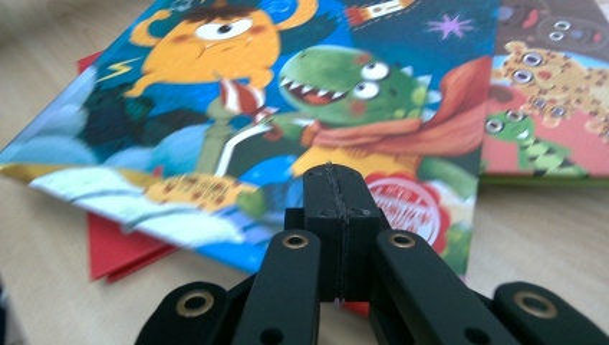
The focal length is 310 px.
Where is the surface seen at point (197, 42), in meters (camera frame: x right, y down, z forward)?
(-0.063, -0.077, 0.184)

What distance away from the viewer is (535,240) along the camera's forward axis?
0.412 ft

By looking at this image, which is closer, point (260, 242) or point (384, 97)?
point (260, 242)

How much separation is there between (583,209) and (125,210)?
0.190 m

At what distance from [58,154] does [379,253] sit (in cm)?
16.4

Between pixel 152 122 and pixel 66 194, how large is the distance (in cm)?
4.9

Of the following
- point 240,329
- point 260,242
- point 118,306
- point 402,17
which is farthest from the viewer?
point 402,17

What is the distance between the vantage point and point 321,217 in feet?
0.240

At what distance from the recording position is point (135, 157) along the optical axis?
143 millimetres

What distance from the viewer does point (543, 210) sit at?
131 millimetres

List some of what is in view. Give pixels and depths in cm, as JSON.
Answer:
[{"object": "blue cover", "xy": [287, 92], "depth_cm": 15.0}]

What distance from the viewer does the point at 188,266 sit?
141 millimetres

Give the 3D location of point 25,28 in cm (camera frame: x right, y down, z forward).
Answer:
(-26.1, -13.5, 29.2)

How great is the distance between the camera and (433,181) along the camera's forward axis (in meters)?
0.115

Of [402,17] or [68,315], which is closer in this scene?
[68,315]

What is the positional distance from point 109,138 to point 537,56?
21.3 cm

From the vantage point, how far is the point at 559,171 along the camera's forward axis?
0.389 ft

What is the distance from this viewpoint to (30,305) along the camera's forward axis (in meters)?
0.143
